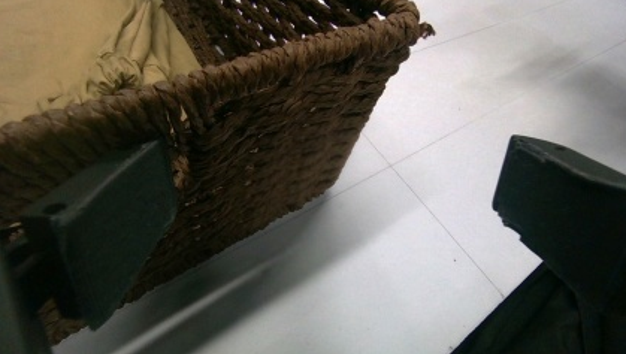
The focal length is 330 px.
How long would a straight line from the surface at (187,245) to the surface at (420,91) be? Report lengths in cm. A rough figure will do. 23 centimetres
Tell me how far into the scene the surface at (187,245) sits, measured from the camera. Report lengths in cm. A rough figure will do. 15 centimetres
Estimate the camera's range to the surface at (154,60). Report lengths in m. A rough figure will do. 0.21 metres
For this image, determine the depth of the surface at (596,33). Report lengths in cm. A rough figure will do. 41 centimetres
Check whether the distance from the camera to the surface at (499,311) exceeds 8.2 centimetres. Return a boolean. true
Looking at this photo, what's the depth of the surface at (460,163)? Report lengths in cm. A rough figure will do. 25 centimetres
